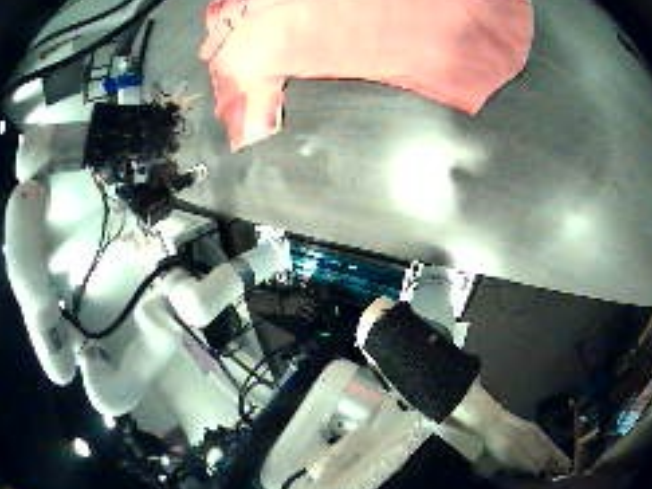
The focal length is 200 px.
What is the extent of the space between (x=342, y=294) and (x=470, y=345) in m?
1.197

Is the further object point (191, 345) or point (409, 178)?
point (191, 345)

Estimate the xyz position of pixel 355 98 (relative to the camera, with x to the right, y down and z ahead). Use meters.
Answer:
(0.041, -0.210, 0.251)

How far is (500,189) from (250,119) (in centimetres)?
42.7

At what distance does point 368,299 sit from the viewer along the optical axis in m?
0.508

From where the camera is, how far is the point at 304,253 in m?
0.569

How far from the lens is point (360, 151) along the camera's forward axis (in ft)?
0.923

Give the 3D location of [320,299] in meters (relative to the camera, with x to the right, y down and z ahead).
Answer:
(-0.017, 0.167, 0.600)

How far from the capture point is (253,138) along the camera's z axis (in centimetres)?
36.4

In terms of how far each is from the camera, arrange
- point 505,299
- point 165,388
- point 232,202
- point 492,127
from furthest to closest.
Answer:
1. point 165,388
2. point 505,299
3. point 232,202
4. point 492,127

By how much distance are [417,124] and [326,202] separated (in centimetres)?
18.8

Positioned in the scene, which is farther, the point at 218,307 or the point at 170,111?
the point at 218,307

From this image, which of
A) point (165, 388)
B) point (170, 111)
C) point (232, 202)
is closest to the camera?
point (170, 111)

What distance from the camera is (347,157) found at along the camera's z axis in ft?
0.969

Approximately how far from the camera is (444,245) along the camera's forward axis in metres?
0.267

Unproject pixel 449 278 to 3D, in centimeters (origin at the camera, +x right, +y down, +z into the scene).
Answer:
(24.3, 6.4, 35.5)

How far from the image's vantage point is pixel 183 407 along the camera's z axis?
9.384 ft

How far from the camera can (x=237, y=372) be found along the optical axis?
3.537 meters

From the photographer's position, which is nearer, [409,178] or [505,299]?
[409,178]

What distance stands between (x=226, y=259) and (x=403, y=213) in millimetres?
1412

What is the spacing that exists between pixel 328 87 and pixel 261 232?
44.6 cm

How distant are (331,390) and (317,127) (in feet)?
1.217

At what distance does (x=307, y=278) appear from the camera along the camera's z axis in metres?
0.597
